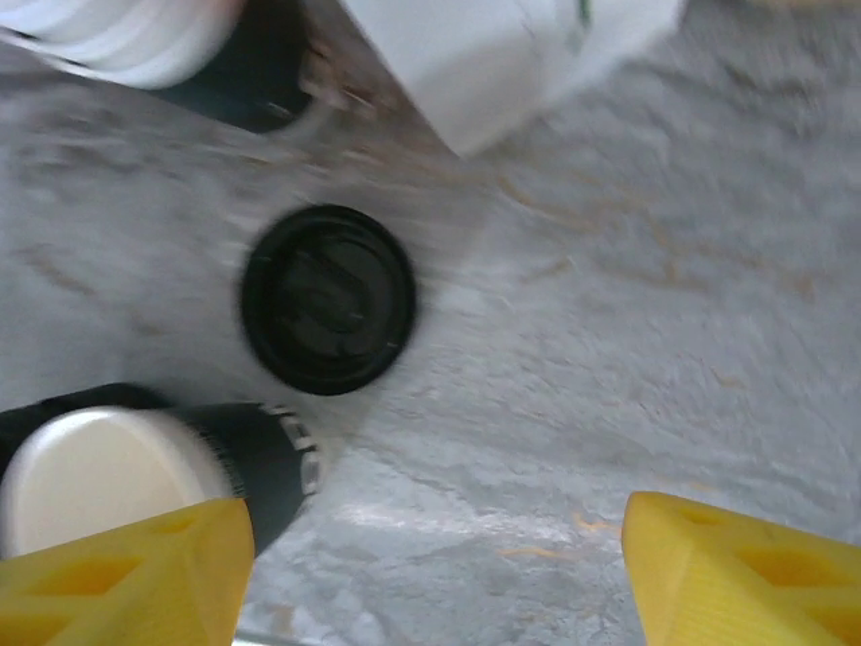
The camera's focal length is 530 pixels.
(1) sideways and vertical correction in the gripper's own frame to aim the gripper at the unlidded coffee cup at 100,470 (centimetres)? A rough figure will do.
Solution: 12 centimeters left, 5 centimeters down.
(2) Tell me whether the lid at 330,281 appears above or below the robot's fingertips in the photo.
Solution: Above.
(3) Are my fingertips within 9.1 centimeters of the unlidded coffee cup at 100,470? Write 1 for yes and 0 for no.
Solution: 0
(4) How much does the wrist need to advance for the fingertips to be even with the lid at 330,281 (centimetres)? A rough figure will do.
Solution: About 18 centimeters.
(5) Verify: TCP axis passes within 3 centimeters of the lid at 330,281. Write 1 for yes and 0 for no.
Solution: 0
